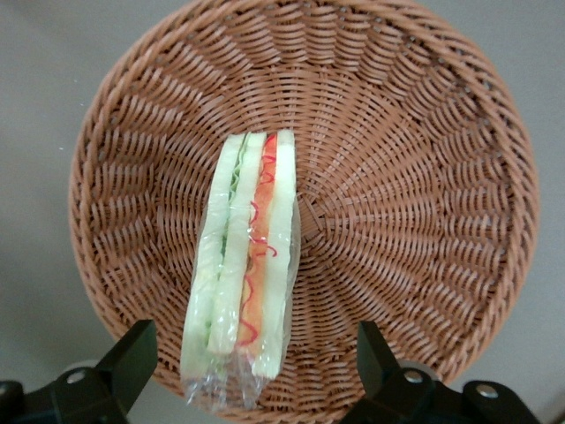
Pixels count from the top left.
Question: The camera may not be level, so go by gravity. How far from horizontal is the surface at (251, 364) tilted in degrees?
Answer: 19

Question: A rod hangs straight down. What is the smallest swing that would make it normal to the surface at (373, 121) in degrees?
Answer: 8

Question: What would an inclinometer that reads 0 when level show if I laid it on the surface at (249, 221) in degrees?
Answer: 40

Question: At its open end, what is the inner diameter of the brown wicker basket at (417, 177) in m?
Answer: 0.273

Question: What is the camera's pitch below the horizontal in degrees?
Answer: 78

